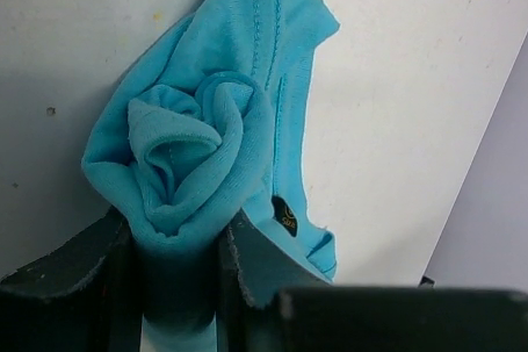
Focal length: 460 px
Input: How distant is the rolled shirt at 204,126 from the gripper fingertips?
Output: It measures 3.1 cm.
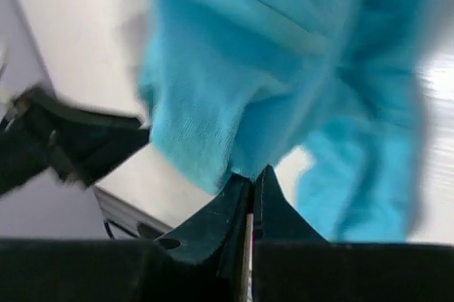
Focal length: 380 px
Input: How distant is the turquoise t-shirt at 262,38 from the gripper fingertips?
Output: It measures 5.3 cm.
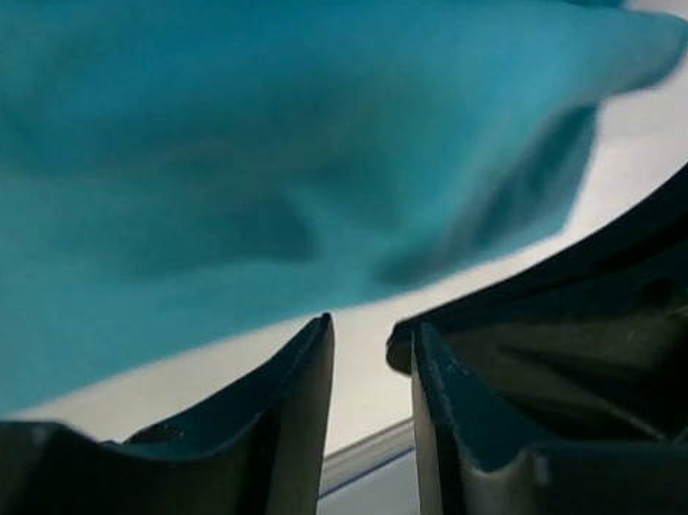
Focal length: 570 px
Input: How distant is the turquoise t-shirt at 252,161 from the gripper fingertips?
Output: It measures 5.3 cm.
